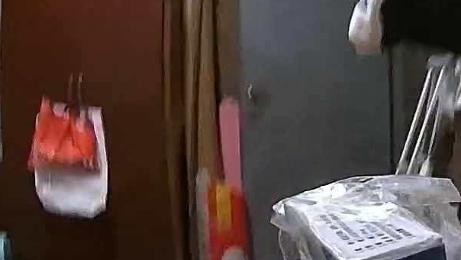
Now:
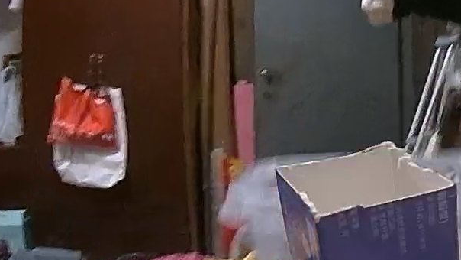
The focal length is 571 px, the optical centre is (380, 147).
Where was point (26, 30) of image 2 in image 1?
[4, 50]
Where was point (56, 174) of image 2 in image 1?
[37, 200]
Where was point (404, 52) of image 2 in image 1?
[394, 75]
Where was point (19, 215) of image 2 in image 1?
[0, 239]
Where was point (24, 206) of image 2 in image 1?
[5, 230]
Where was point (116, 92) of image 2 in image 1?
[96, 114]
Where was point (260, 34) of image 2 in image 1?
[246, 52]
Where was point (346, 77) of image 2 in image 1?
[334, 96]
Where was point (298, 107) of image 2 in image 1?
[285, 127]
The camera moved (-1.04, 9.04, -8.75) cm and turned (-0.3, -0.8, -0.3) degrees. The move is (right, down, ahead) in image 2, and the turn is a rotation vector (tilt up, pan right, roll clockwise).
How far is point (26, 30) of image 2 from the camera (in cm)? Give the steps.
Same point in image 1: (4, 50)
Lens distortion: too large to triangulate
Estimated depth ≈ 219.4 cm
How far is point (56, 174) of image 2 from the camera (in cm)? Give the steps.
Same point in image 1: (37, 200)
Lens distortion: too large to triangulate
Estimated depth ≈ 227.4 cm
